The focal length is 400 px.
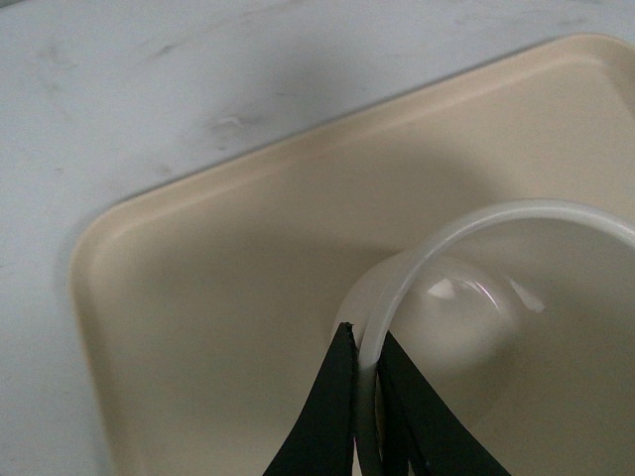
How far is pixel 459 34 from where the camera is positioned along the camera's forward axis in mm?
214

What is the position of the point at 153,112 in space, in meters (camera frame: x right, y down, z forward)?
(-0.087, -0.069, 0.208)

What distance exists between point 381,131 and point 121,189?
0.439 feet

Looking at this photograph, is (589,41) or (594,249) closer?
(594,249)

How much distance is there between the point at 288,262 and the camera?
186 mm

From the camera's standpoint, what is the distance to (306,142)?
198 millimetres

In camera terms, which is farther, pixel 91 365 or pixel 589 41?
pixel 589 41

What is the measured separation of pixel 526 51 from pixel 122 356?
25.4 centimetres

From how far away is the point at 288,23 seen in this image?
0.219 m

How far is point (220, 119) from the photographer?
20.6cm

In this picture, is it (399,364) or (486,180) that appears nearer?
(399,364)

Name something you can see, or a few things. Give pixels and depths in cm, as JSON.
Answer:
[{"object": "mug", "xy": [466, 332], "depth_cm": 15.7}]

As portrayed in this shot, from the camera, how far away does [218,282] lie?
18.5 centimetres

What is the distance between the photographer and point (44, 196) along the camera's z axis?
19.9 cm

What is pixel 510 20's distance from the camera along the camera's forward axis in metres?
0.215

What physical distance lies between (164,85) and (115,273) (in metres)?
0.103

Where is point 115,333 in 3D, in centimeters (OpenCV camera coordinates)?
(-9.3, 4.1, 18.1)

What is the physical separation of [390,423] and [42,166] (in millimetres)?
216
